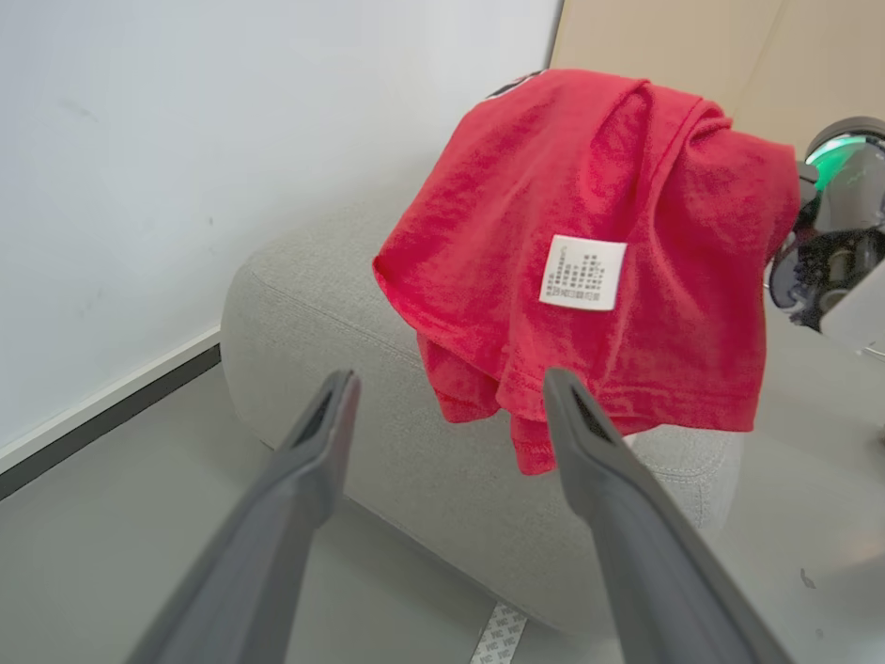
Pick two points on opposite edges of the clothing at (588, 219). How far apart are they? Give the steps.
Actual span ≈ 18.8 cm
Endpoints: (535, 474), (619, 76)
Apparent span = √((619 − 535)² + (474 − 76)²) = 407 px
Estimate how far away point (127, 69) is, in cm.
51.4
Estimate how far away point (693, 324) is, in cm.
19.2
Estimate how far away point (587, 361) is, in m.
0.198
